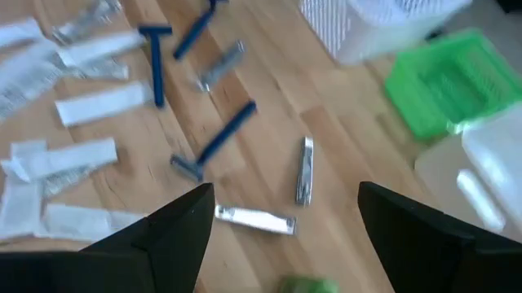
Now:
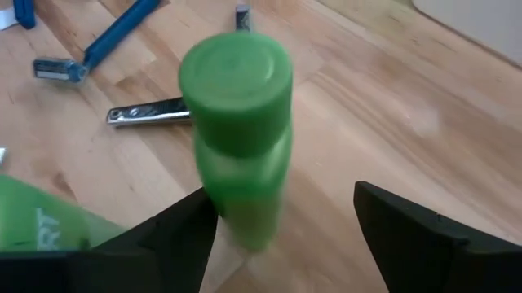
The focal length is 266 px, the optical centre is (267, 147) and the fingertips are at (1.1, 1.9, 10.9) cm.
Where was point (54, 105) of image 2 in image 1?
[176, 184]
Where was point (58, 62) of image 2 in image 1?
[188, 163]
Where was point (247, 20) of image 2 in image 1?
[311, 157]
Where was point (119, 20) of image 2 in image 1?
[225, 130]
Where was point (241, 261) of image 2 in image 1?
out of view
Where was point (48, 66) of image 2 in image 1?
[181, 163]
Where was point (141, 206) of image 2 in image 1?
[230, 278]
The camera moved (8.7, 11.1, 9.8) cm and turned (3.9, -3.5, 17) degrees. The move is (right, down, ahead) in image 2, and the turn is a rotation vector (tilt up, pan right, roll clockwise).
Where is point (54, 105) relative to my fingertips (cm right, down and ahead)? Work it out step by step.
Same point in image 1: (176, 184)
Lens distortion: small
With the camera's turn undone = (176, 184) rotated by (-3.9, 3.5, -17) degrees = (210, 224)
Parallax in x = 210 - 54 = 156 px
Pixels from centre = 210 - 267 = -57 px
Depth = (focal length * move right - pixels from centre * move ahead) / parallax = (266 * 8.7 - (-57) * 9.8) / 156 = (2314.2 - (-558.6)) / 156 = 2872.8 / 156 = 18.4 cm
Right of the camera ≈ -14.9 cm
Down from the camera ≈ -2.9 cm
Offset = (right, down, depth) - fingertips = (-14.9, -2.9, 18.4) - (1.1, 1.9, 10.9) = (-16.0, -4.8, 7.5) cm
Between the fingers? no
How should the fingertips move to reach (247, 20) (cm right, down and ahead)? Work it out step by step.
Same point in image 1: (311, 157)
Lens distortion: small
With the camera's turn undone = (311, 157) rotated by (-3.9, 3.5, -17) degrees = (332, 159)
Parallax in y = 159 - 20 = 139 px
Pixels from centre = 159 - 147 = 12 px
Depth = (focal length * move down - pixels from centre * move ahead) / parallax = (266 * 11.1 - 12 * 9.8) / 139 = (2952.6 - 117.6) / 139 = 2835 / 139 = 20.4 cm
Right of the camera = (x - centre x) * depth / focal length = (247 - 267) * 20.4 / 266 = -1.5 cm
Down from the camera = (y - centre y) * depth / focal length = (20 - 147) * 20.4 / 266 = -9.7 cm
Offset = (right, down, depth) - fingertips = (-1.5, -9.7, 20.4) - (1.1, 1.9, 10.9) = (-2.6, -11.6, 9.5) cm
Between the fingers? no
